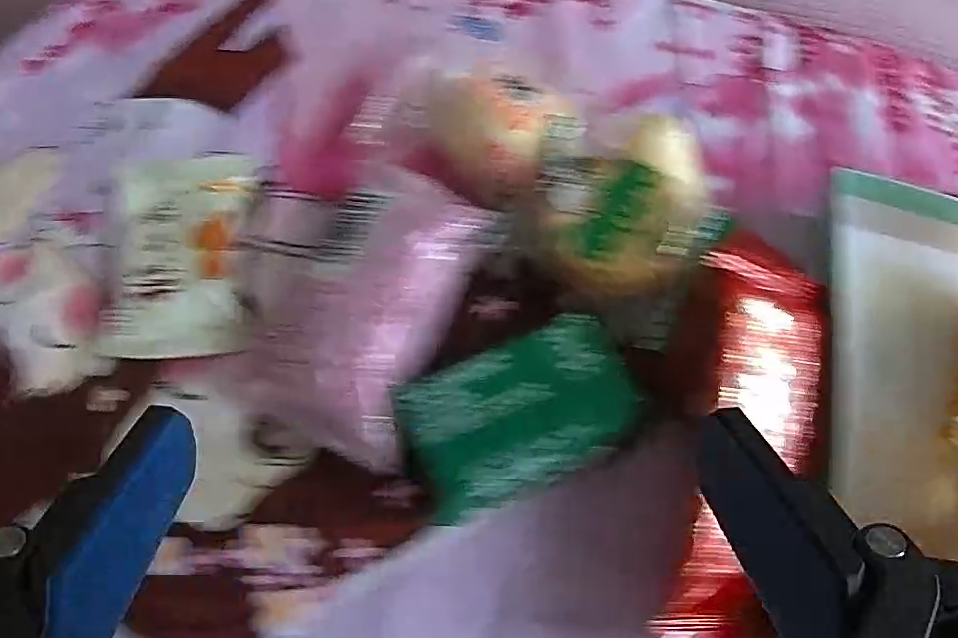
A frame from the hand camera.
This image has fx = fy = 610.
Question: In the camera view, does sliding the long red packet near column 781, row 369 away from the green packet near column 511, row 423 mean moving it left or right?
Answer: right

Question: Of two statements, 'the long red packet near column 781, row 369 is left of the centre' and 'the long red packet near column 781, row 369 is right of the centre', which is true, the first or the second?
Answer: the second

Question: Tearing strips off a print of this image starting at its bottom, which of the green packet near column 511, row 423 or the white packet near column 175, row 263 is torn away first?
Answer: the green packet

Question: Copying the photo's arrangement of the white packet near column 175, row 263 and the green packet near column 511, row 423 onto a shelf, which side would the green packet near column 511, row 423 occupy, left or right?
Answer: right

